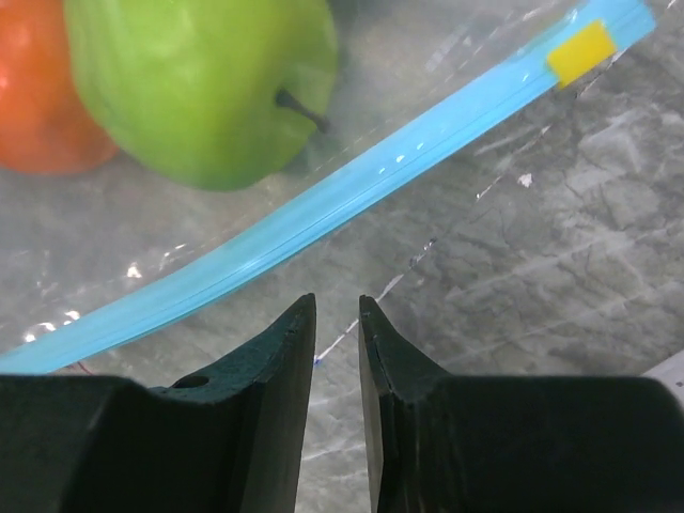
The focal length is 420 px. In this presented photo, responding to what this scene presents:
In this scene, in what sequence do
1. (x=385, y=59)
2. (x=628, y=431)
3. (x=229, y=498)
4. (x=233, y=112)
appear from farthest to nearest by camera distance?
(x=385, y=59) > (x=233, y=112) > (x=229, y=498) > (x=628, y=431)

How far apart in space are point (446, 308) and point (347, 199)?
9.1 cm

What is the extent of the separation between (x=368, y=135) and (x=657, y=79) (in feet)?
0.36

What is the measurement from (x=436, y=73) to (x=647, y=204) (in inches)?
3.91

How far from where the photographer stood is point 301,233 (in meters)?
0.12

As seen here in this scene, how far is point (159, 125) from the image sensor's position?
0.11m

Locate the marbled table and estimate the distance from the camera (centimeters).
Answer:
[556,278], 17.8 centimeters

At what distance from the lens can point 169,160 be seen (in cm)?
11.9

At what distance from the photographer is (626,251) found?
0.561 ft

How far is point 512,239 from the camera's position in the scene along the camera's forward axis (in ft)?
0.58

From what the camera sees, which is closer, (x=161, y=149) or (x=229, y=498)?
(x=229, y=498)

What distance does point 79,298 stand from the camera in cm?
21.6

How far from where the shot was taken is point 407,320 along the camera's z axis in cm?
19.2

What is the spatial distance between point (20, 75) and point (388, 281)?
15.3cm

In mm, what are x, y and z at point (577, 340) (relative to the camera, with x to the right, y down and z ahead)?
(99, 38, 182)

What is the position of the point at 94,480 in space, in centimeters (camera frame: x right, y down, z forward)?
(-2.1, 1.8, 3.4)

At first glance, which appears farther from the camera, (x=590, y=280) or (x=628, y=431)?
(x=590, y=280)

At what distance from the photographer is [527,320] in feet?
0.60
